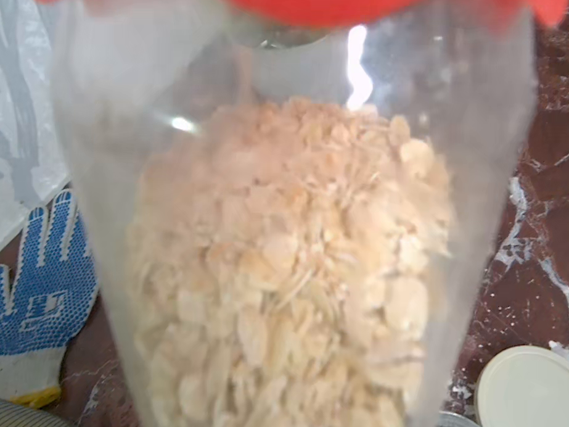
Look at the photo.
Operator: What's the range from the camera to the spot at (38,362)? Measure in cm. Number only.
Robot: 41.6
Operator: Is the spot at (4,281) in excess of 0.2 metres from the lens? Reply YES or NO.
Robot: YES
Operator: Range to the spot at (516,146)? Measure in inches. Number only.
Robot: 15.5
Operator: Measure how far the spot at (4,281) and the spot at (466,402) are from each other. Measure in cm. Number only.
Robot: 46.7
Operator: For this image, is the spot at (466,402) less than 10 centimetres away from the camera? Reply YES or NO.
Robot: NO
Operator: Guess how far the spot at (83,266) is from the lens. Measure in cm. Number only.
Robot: 46.0
